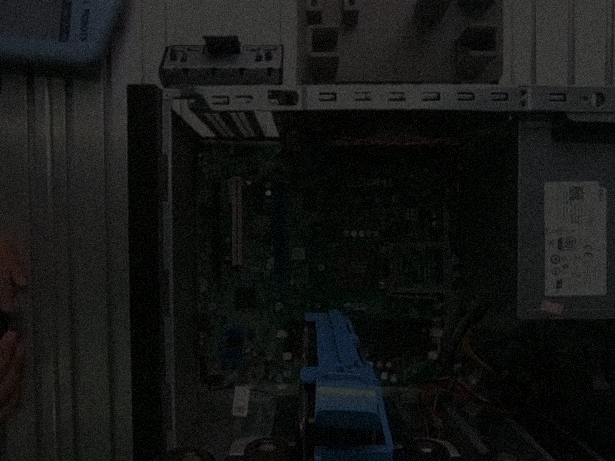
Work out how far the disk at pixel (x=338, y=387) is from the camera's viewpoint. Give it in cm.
12.6 cm.
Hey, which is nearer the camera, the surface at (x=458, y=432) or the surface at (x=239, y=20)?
The surface at (x=458, y=432).
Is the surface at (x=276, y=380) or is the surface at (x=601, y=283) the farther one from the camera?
The surface at (x=276, y=380).
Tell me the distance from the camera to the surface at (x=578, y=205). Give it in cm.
29.9 cm.
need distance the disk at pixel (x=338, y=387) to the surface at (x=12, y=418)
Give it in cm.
49.0 cm.
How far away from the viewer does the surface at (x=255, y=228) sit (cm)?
43.5 cm.
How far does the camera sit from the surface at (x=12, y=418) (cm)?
46.2 cm.
